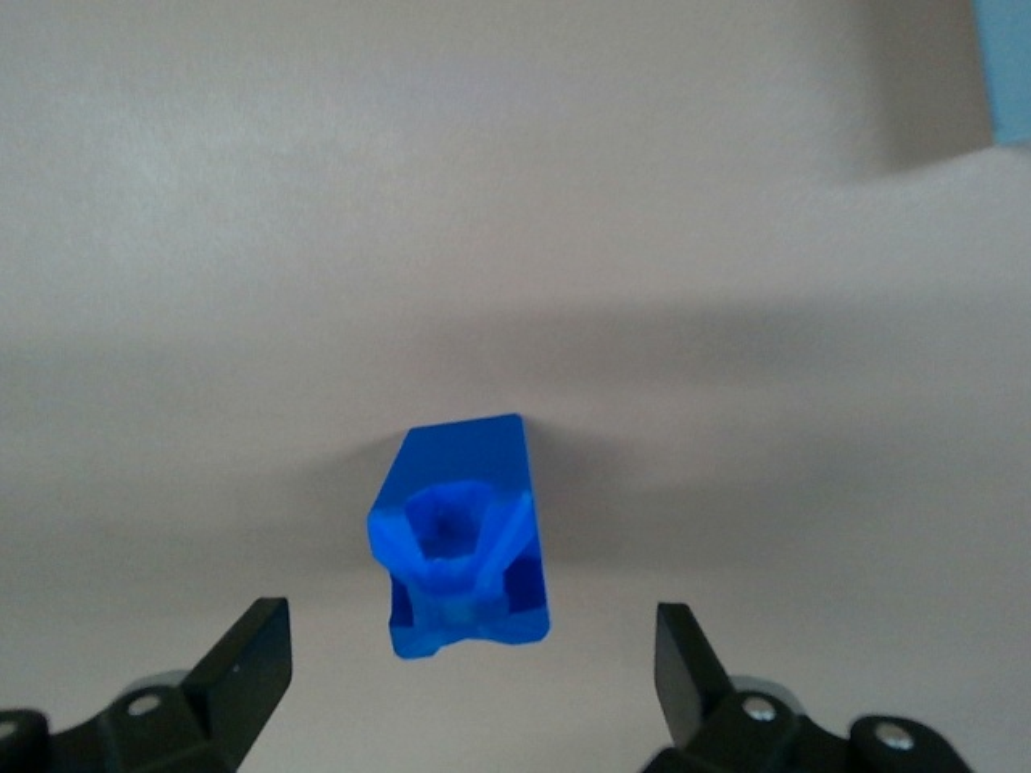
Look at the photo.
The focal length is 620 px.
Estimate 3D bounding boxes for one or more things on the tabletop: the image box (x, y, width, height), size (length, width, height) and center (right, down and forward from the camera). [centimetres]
blue plastic block: [367, 414, 182, 245], [4.6, 4.4, 8.7], [-1.6, 4.2, 20.1] cm

